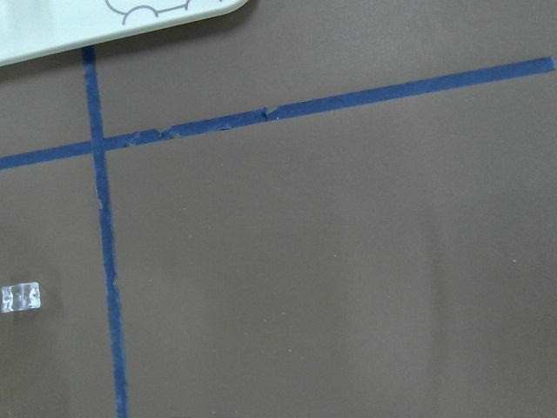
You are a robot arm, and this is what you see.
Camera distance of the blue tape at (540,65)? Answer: The depth is 27 cm.
